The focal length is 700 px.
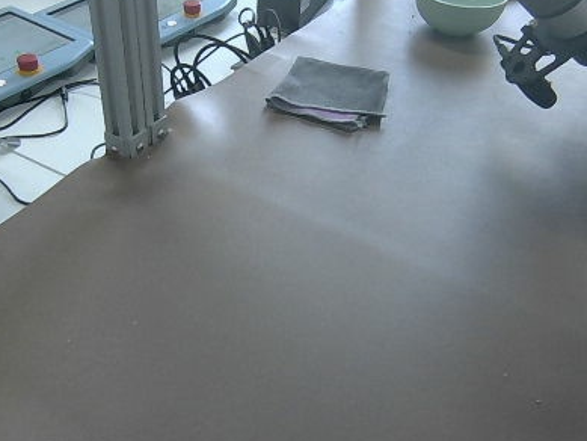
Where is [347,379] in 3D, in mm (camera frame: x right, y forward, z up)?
(40, 522, -119)

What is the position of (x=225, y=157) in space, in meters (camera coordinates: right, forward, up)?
(-0.071, 0.739, 0.066)

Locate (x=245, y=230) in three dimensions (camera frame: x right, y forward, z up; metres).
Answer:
(-0.045, 0.649, -0.009)

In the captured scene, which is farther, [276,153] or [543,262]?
[276,153]

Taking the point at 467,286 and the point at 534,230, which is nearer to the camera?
the point at 467,286

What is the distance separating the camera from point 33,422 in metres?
0.482

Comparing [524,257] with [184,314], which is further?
[524,257]

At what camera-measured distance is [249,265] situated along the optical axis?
2.014ft

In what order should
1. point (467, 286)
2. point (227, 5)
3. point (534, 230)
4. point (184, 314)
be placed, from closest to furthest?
point (184, 314) < point (467, 286) < point (534, 230) < point (227, 5)

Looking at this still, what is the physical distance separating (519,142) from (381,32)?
0.307 meters

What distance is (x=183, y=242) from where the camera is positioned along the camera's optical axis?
2.075ft

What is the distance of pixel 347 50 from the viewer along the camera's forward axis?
3.116 ft

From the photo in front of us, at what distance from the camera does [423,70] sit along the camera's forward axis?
91.7 cm

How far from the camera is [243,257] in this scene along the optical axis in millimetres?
622

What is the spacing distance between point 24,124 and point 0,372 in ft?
1.733

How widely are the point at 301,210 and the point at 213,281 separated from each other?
0.414ft

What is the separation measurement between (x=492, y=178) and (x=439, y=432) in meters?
0.328

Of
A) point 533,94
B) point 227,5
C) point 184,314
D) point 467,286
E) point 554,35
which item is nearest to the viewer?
point 184,314

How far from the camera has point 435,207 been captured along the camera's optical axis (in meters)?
0.690

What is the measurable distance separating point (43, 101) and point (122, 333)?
1.869ft

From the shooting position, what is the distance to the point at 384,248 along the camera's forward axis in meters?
0.640

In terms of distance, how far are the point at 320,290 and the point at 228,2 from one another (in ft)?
2.577

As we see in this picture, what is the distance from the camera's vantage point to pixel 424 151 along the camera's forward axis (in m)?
0.768
